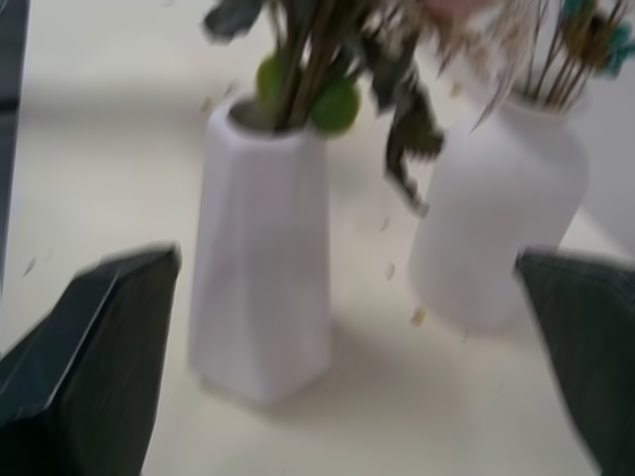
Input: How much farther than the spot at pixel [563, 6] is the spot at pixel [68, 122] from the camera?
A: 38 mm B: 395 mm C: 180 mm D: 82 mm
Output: C
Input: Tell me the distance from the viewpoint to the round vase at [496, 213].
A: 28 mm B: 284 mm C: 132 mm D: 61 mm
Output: B
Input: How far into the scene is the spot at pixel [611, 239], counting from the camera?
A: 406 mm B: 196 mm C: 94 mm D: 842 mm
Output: A
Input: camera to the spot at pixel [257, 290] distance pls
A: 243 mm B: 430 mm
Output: A
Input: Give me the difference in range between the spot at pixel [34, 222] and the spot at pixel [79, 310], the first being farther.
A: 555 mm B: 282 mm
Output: B
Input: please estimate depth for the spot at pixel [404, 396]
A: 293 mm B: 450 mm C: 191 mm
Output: A
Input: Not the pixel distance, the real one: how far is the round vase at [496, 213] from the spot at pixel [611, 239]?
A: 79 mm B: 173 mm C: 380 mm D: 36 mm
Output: B
